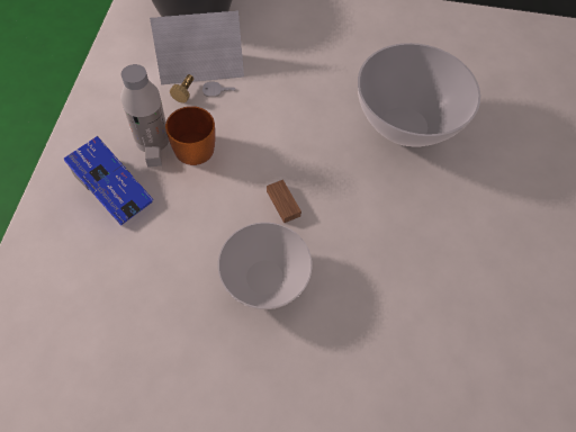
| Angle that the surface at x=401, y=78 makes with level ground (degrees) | 56 |
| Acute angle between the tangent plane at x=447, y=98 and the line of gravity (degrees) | 34 |
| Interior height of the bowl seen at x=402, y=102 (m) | 0.08 |
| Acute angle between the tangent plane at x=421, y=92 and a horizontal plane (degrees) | 51 |
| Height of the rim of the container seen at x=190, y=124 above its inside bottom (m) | 0.05 |
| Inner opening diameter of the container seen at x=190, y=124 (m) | 0.06 |
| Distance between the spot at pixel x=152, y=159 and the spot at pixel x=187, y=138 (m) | 0.06 |
